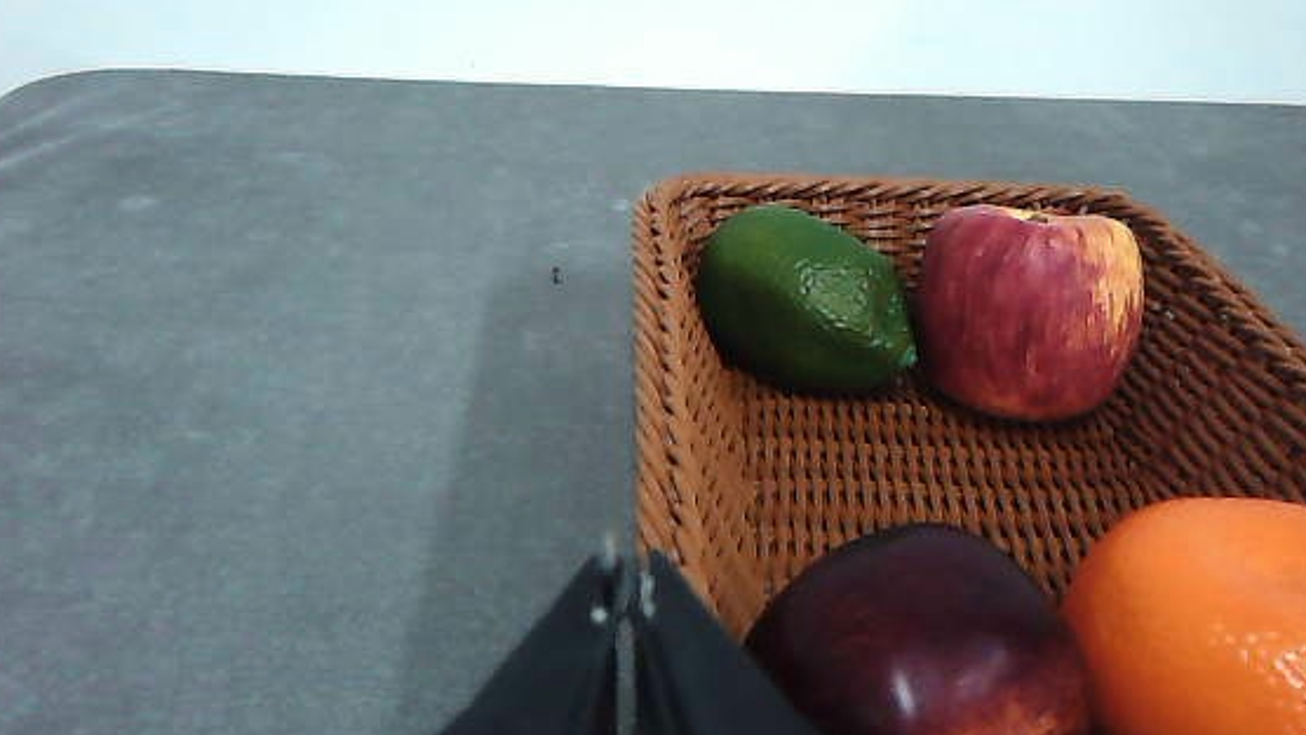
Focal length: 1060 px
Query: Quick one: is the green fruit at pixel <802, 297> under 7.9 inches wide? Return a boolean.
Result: true
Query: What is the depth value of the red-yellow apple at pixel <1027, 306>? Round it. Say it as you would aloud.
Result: thirteen inches
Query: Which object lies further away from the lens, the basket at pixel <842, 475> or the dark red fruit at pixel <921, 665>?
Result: the basket
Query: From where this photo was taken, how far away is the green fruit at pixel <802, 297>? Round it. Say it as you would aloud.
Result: fourteen inches
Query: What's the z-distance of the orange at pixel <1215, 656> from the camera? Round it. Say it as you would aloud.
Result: eight inches
